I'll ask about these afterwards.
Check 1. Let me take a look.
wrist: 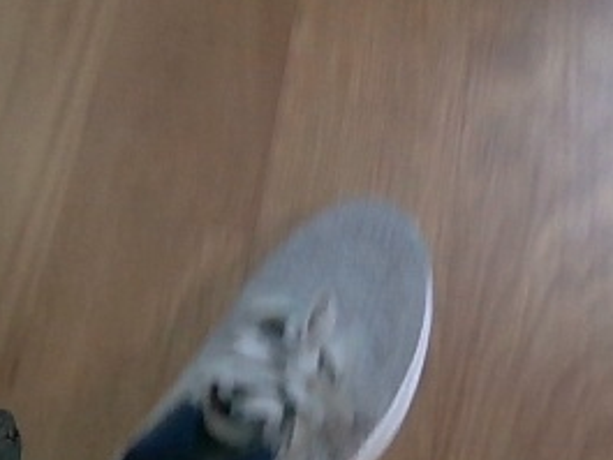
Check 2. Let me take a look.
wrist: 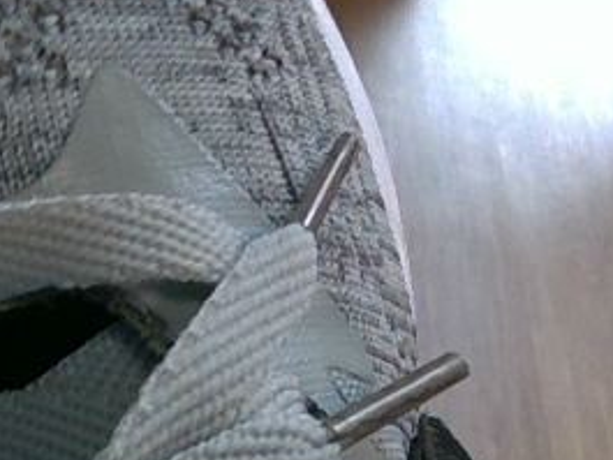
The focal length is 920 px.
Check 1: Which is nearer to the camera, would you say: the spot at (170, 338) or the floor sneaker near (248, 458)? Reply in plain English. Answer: Of the spot at (170, 338) and the floor sneaker near (248, 458), the shallower in depth is the floor sneaker near (248, 458).
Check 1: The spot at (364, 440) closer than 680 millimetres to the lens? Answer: Yes.
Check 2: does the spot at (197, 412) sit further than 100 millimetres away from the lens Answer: No.
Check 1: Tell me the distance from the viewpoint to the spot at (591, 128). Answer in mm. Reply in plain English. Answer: The distance from the camera to the spot at (591, 128) is 515 millimetres.
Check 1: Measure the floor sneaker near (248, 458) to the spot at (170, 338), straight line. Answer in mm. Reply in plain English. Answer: The direct distance between the floor sneaker near (248, 458) and the spot at (170, 338) works out to 129 millimetres.
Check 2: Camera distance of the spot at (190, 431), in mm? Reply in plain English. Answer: The picture puts the spot at (190, 431) at a depth of 68 millimetres.
